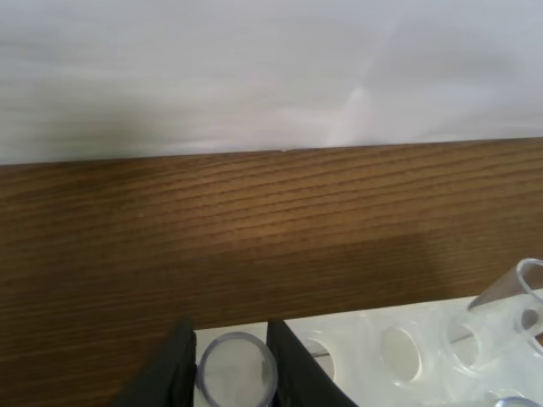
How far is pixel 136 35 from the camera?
175mm

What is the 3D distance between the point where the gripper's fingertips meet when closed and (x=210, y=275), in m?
0.13

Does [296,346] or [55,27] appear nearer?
[296,346]

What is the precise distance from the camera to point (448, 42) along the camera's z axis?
228mm

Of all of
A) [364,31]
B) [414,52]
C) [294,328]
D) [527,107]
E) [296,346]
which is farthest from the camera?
[527,107]

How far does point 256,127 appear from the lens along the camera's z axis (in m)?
0.26

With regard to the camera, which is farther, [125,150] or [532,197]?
[532,197]

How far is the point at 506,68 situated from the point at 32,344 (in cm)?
33.4

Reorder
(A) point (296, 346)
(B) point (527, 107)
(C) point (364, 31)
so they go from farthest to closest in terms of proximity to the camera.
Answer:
(B) point (527, 107), (C) point (364, 31), (A) point (296, 346)

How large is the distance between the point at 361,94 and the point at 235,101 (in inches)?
3.32

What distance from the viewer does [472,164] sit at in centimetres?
31.6

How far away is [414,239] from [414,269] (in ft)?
0.08

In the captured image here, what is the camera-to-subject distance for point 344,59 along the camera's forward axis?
22.0 centimetres

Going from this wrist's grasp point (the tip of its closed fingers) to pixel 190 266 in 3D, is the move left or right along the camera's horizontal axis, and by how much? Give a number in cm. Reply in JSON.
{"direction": "left", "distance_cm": 3.8}

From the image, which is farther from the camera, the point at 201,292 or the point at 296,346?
the point at 201,292

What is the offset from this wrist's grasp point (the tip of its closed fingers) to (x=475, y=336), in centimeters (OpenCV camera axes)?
(8.5, 1.3, 4.6)

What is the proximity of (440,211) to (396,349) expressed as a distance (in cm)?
17.6

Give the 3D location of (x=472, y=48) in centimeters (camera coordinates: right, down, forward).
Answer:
(12.1, -9.4, 23.7)

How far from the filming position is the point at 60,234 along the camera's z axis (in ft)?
0.69

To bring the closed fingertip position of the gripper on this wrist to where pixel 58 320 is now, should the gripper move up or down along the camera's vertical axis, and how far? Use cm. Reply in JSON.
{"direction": "down", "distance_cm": 2.8}

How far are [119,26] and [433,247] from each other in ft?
0.78

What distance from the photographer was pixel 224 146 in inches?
10.41

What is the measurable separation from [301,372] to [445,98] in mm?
258

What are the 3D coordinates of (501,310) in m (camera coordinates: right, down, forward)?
(0.082, 0.038, 0.141)

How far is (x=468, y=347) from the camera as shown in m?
0.14

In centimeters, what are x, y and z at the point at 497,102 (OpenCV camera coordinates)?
(16.6, -7.5, 29.1)

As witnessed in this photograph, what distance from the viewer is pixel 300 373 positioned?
0.07 meters
